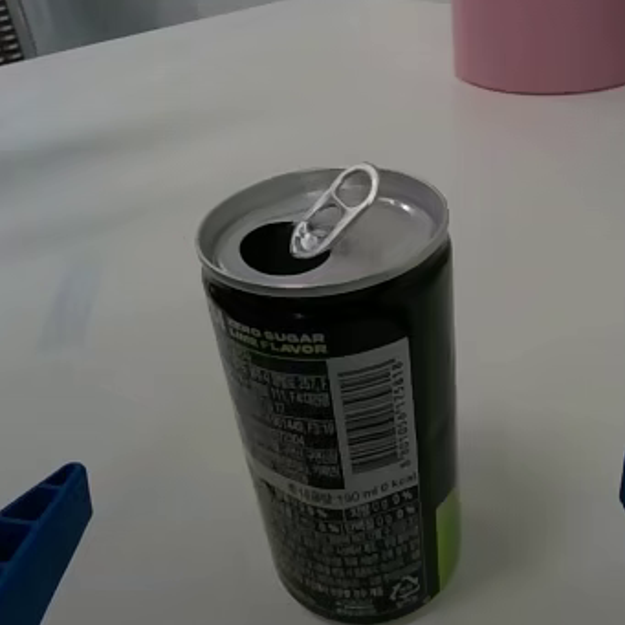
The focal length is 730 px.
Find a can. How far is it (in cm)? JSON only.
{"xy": [336, 330], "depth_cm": 13.1}
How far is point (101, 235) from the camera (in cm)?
38.5
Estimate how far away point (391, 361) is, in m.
0.138
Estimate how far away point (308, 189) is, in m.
0.164
